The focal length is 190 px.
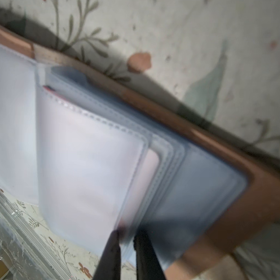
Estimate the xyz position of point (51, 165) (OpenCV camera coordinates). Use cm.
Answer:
(-4.4, 1.2, 9.0)

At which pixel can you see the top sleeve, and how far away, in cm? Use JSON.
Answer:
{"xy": [88, 169], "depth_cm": 8.0}

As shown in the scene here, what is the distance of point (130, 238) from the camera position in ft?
0.305

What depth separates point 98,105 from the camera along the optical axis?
65mm

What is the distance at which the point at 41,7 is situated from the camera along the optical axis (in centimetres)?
7.1

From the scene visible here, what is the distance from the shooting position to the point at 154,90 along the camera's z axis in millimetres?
63

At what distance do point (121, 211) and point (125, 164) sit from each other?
2.6cm

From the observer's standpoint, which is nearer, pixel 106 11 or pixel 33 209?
pixel 106 11

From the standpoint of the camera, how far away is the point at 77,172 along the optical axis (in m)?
0.083

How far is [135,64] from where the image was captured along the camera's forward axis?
0.062 metres

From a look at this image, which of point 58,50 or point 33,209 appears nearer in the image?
point 58,50

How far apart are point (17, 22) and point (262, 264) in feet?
0.459

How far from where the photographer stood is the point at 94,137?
0.231 feet

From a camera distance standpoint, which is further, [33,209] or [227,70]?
[33,209]

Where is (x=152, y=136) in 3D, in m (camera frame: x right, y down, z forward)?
(0.004, -0.001, 0.062)

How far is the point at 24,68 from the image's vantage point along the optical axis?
7.9 cm

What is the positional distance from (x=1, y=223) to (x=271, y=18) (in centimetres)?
40.4

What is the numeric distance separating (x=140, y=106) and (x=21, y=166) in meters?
0.093
